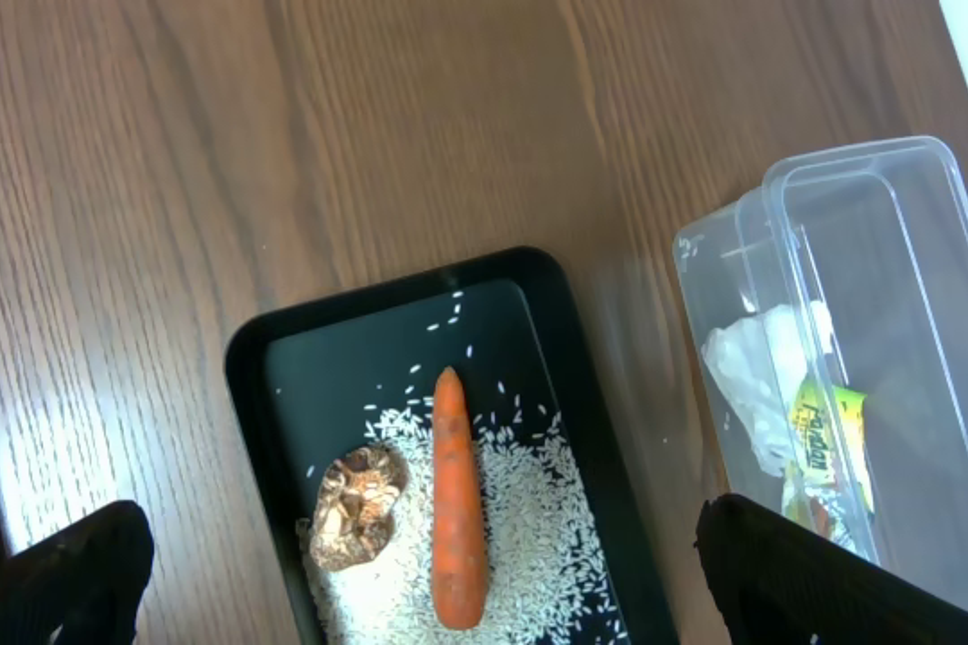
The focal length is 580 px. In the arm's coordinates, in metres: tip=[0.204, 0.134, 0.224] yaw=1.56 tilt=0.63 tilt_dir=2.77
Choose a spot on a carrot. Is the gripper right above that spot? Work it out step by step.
Carrot: pixel (458, 504)
Going straight down, the gripper lands at: (316, 437)
Error right in the image: about 0.074 m
Error up in the image: about -0.034 m
Image right, in the arm's axes = (cos(yaw), sin(yaw)) = (cos(1.56), sin(1.56)) = (0.011, 1.000)
Image up, in the arm's axes = (-sin(yaw), cos(yaw)) = (-1.000, 0.011)
Move = error right * image right + error up * image up = 0.074 * (0.011, 1.000) + (-0.034) * (-1.000, 0.011) = (0.035, 0.074) m
Target = tip + move = (0.204, 0.134) + (0.035, 0.074) = (0.239, 0.208) m
Distance to move = sqrt(0.035^2 + 0.074^2) = 0.082 m
Lined up (within 0.02 m)? 0.082 >= 0.02, so no
